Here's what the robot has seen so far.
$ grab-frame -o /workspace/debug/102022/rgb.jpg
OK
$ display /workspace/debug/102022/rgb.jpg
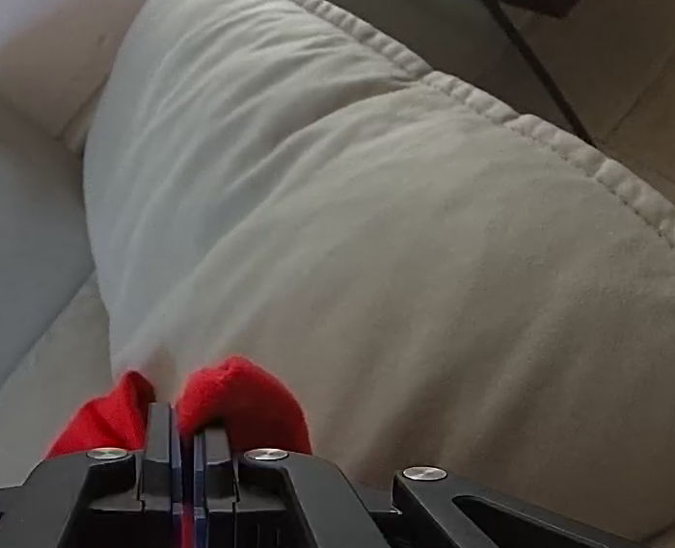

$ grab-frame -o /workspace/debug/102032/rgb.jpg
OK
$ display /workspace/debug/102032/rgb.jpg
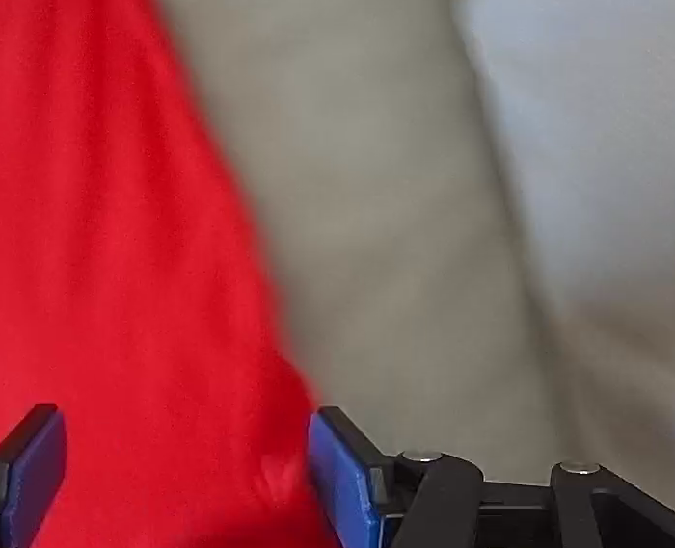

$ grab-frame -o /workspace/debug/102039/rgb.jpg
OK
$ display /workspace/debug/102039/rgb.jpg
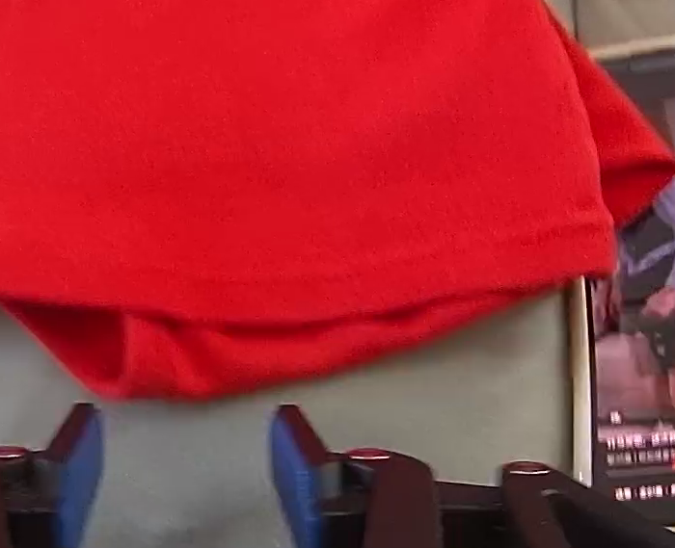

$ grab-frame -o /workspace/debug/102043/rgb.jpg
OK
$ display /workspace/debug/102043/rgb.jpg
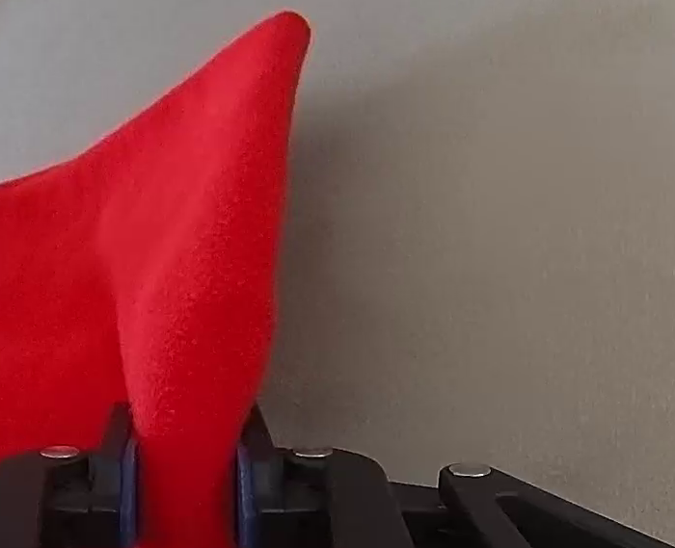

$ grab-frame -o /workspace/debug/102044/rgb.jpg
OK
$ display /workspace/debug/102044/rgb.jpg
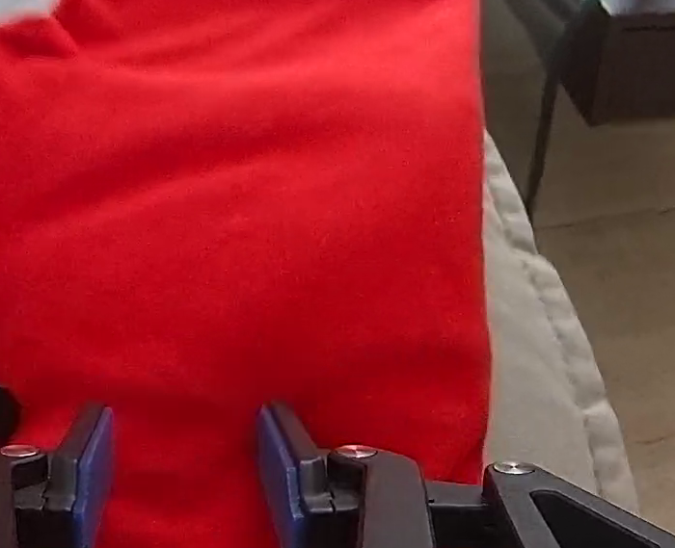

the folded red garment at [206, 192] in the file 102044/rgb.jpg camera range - 21 centimeters.
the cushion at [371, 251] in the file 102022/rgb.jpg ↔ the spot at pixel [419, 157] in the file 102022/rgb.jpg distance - 6 centimeters.
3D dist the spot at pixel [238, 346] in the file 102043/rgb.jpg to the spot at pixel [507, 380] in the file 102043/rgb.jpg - 8 centimeters.
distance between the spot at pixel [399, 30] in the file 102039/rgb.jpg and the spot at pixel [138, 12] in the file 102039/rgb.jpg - 10 centimeters.
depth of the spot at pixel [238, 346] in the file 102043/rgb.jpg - 12 centimeters.
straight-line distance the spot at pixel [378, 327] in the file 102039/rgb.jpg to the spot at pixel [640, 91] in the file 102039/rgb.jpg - 13 centimeters.
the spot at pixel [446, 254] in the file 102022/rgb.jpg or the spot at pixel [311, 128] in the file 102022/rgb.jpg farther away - The spot at pixel [311, 128] in the file 102022/rgb.jpg.
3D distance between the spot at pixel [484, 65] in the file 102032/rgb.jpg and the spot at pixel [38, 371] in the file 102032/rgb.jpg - 19 centimeters.
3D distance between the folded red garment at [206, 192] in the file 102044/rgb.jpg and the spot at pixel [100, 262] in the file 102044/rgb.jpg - 4 centimeters.
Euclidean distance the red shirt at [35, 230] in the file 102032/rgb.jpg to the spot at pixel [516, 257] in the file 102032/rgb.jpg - 19 centimeters.
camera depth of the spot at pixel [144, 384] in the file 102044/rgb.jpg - 18 centimeters.
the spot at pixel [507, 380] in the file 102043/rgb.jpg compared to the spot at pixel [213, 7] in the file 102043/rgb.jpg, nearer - The spot at pixel [507, 380] in the file 102043/rgb.jpg.
